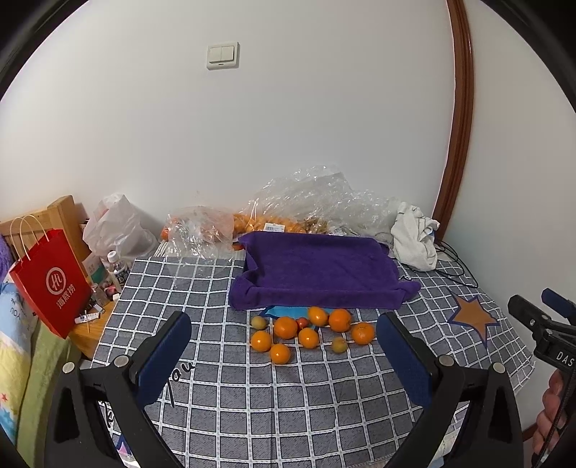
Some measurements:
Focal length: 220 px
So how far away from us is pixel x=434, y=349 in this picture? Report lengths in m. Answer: 0.318 metres.
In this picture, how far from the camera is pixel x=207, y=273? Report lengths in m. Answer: 0.468 metres.
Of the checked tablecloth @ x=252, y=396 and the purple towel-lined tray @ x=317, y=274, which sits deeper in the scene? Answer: The purple towel-lined tray.
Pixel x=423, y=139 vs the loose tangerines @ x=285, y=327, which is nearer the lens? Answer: The loose tangerines @ x=285, y=327.
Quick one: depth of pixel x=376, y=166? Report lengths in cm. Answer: 63.1 centimetres.
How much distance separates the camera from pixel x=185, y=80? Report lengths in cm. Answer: 44.2 centimetres.
